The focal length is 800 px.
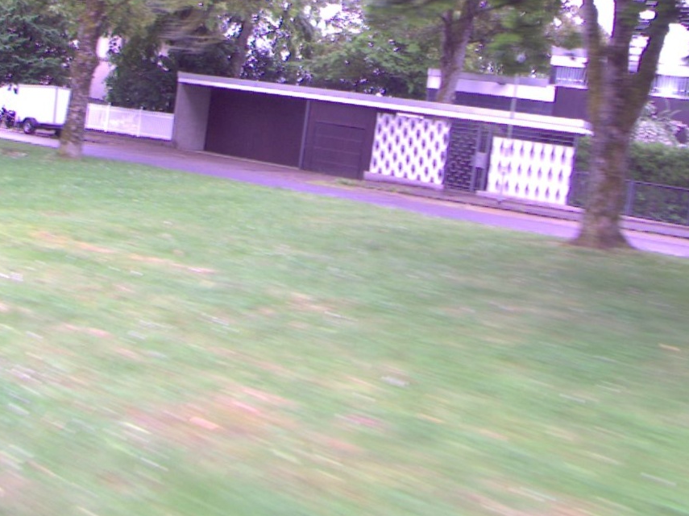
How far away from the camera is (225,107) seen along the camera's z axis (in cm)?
3827

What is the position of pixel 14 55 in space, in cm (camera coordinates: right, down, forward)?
(-1748, -1052, 4382)

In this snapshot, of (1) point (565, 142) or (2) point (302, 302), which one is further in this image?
(1) point (565, 142)

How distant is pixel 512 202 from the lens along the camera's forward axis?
28271 mm

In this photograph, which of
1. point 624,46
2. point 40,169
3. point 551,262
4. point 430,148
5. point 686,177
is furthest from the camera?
point 430,148

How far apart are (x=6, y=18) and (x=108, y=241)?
38.5 m

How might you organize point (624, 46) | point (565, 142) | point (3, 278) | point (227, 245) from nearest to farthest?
1. point (3, 278)
2. point (227, 245)
3. point (624, 46)
4. point (565, 142)

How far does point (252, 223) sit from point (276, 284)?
189 inches

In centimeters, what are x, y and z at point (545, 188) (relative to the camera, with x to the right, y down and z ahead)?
(719, -238, 2784)

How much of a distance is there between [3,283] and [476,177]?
26077 millimetres

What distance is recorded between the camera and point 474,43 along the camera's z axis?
33.9 meters

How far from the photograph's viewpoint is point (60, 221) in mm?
10505

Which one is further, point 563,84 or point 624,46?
point 563,84

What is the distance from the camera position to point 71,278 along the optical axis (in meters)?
7.36

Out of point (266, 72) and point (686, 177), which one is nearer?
point (686, 177)

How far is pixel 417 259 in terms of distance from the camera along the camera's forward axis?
10.8 m

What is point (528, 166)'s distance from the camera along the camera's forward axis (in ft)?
92.3

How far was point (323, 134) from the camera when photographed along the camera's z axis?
1299 inches

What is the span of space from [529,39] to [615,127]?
89.1 inches

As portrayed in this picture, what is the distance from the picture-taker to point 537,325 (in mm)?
7022

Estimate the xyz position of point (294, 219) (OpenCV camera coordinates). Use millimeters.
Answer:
(-836, -650, 13923)

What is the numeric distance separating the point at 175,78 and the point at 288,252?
29.7 m

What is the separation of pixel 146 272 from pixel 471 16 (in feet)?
19.3
